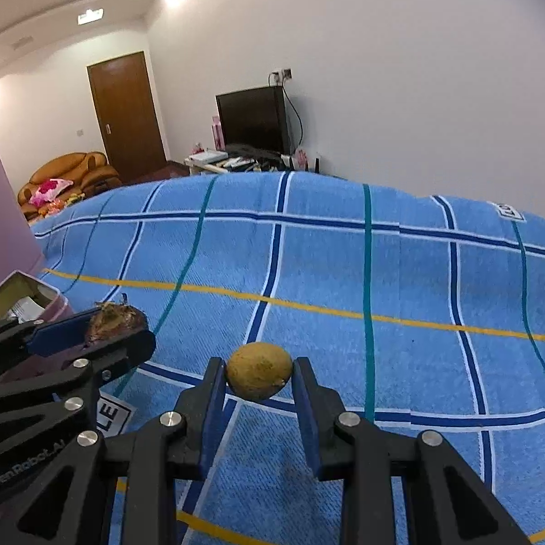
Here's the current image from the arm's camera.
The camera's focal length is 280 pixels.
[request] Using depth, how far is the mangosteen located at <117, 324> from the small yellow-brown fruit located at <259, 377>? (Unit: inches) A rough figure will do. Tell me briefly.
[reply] About 3 inches.
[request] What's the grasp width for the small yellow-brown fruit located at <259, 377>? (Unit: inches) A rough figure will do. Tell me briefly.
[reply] About 1 inch.
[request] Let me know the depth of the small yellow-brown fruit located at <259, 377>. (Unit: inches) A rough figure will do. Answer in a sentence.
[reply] I'd estimate 4 inches.
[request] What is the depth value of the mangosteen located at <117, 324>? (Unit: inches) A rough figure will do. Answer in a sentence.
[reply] It's 5 inches away.
